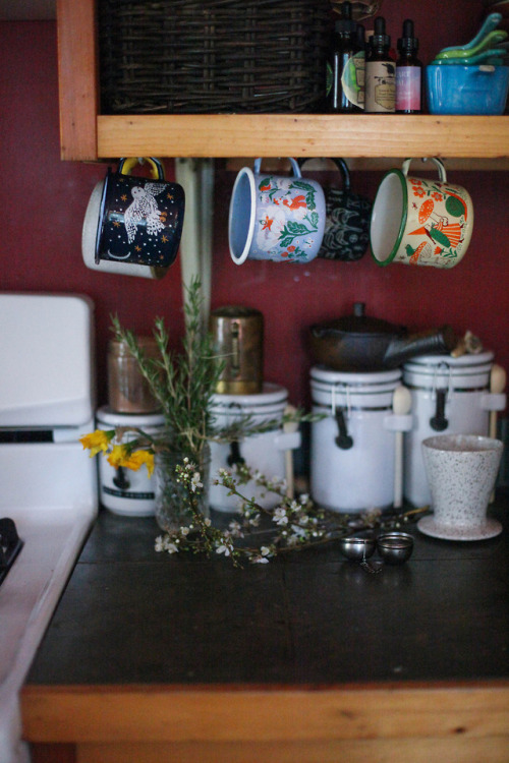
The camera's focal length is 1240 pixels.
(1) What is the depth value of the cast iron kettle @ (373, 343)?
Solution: Looks like 1.33 metres.
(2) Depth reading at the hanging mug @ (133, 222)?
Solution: 1.18 metres from the camera.
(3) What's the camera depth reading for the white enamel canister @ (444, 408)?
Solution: Roughly 1.35 metres from the viewpoint.
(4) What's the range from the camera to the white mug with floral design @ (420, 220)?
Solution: Around 1.21 metres.
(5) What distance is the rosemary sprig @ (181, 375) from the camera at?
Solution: The camera is 1.27 metres from the rosemary sprig @ (181, 375).
